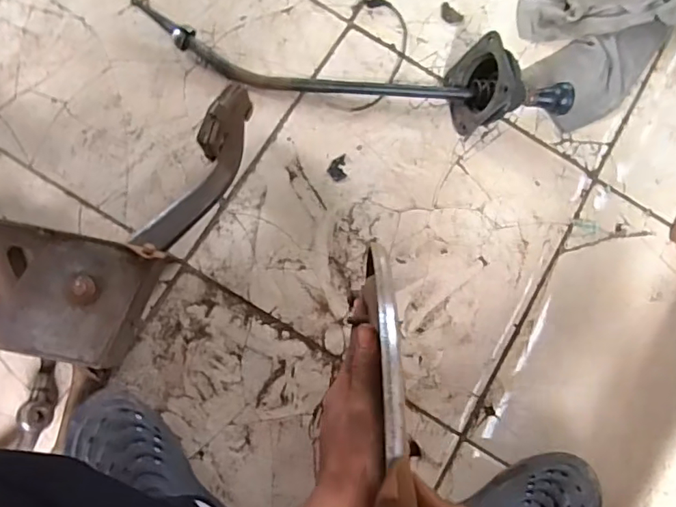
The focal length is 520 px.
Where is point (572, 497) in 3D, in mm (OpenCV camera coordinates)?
(264, 276, 583)

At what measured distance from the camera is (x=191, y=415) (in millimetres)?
606

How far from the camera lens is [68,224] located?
622 millimetres

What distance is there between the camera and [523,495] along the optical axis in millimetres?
568

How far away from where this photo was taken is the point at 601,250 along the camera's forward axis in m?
0.697

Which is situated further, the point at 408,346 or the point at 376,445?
the point at 408,346

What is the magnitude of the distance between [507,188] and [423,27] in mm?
248

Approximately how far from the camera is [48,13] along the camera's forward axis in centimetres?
64.9

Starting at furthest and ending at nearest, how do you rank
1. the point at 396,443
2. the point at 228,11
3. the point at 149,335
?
1. the point at 228,11
2. the point at 149,335
3. the point at 396,443

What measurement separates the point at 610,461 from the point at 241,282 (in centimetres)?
50.7

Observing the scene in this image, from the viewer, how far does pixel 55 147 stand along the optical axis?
0.633 meters

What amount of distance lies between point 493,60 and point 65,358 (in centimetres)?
59.8

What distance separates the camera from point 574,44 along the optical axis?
714 millimetres

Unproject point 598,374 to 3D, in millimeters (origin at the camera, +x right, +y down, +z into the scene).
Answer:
(332, 155, 660)

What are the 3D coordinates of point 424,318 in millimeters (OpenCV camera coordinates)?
(109, 82, 653)

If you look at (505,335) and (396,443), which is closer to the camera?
(396,443)

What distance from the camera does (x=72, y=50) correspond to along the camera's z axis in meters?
0.650

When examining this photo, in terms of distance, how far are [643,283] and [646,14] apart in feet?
1.215

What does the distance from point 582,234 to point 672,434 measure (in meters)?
0.279

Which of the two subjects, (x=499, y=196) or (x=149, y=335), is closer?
(x=149, y=335)

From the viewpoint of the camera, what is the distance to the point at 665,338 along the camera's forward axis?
2.219 ft

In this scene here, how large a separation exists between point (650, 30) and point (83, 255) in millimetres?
792

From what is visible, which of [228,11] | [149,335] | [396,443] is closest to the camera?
[396,443]
